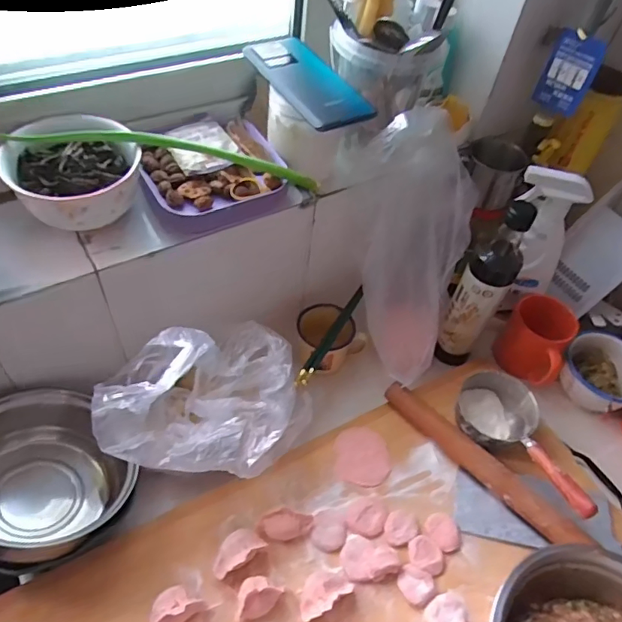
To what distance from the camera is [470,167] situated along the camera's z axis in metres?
0.681

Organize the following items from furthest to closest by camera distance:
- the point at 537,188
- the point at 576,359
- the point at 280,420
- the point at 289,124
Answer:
1. the point at 576,359
2. the point at 537,188
3. the point at 289,124
4. the point at 280,420

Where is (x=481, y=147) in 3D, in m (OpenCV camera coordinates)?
(0.227, -0.218, 0.682)

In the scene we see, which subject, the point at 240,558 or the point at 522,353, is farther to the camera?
the point at 522,353

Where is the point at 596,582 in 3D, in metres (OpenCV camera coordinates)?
(0.299, 0.285, 0.537)

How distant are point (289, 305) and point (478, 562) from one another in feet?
1.239

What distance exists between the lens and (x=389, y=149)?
0.545m

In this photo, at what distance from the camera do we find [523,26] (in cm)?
59.1

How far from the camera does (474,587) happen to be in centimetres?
53.7

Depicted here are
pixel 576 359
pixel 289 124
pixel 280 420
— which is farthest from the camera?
pixel 576 359

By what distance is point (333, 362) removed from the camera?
0.691m

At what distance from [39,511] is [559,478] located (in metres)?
0.693

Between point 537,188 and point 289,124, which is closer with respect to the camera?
point 289,124

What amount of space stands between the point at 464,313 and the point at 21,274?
506 millimetres

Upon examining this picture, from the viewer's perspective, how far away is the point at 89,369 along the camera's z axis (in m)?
0.585

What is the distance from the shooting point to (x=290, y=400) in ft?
1.779

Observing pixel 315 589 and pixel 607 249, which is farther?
pixel 607 249

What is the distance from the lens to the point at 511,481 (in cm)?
57.6

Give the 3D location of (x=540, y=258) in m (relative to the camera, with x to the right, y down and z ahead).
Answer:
(0.308, -0.070, 0.687)

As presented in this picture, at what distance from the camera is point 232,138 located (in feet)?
1.893

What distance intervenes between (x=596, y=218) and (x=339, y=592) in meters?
0.628

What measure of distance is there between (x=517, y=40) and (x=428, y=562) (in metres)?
0.598

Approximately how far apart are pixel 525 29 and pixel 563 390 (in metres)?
0.475
